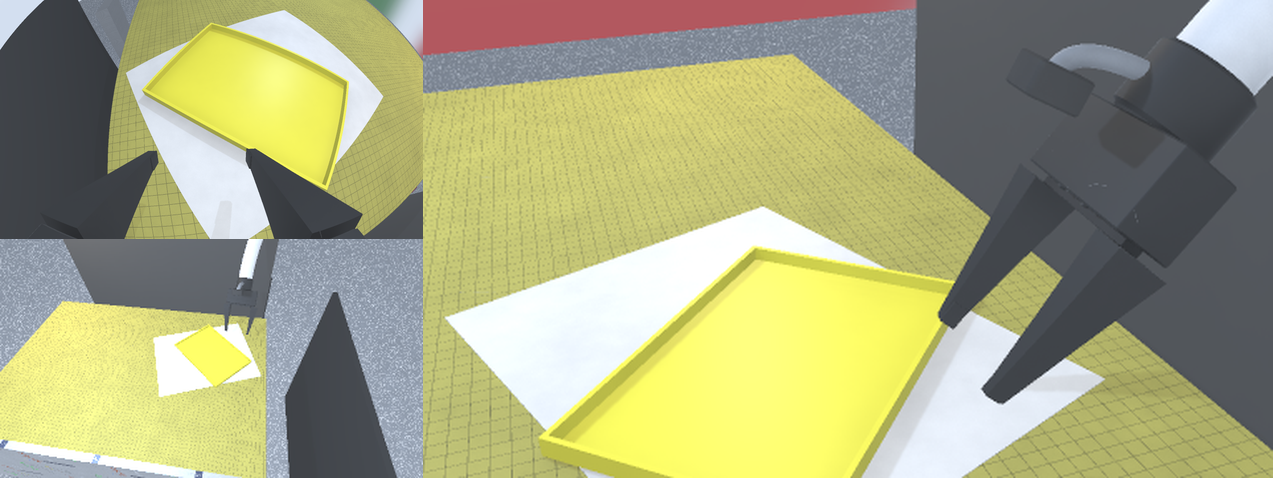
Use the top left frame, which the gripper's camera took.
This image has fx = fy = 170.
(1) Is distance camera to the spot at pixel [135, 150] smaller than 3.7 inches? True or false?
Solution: false
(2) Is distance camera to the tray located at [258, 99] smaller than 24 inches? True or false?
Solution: true
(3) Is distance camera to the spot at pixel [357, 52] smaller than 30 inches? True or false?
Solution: true
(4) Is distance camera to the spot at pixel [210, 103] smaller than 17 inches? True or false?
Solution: true
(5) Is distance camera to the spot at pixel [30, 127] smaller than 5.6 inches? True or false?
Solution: false
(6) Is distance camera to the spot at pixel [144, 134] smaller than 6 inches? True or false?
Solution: false
